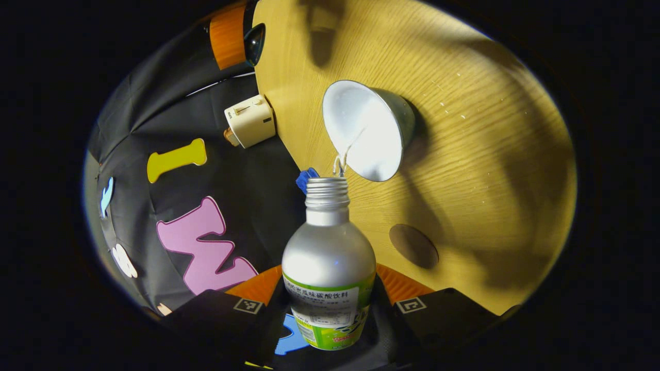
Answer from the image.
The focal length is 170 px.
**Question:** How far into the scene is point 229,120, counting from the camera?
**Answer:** Roughly 466 millimeters.

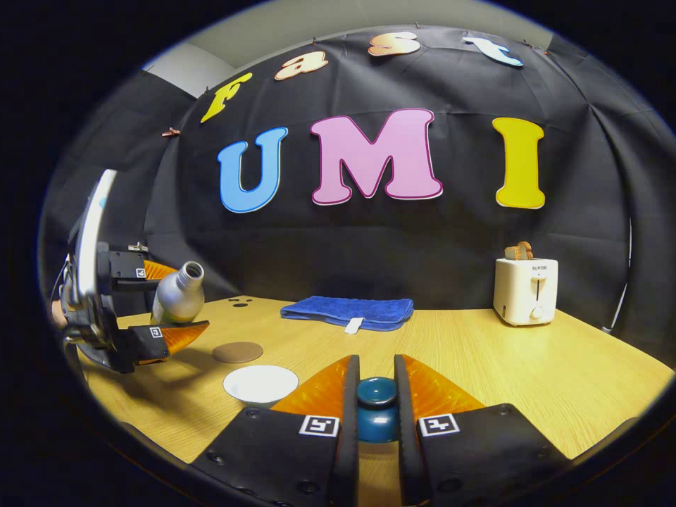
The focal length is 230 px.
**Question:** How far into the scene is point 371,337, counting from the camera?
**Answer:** Roughly 443 millimeters.

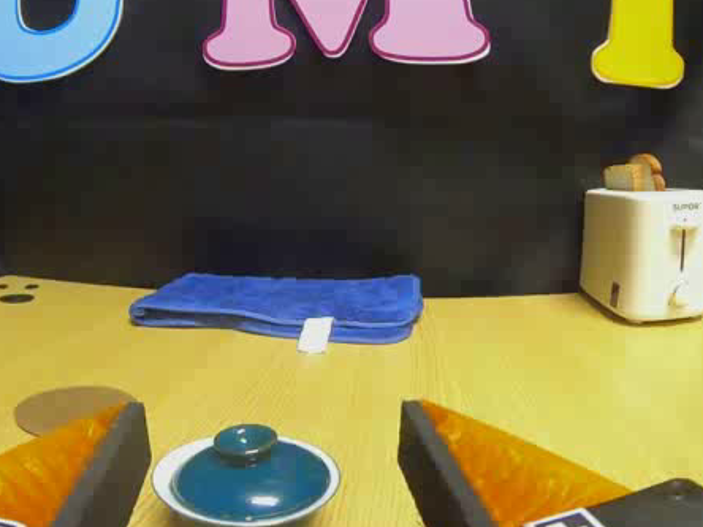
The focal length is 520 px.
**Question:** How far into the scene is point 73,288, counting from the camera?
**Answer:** Roughly 731 millimeters.

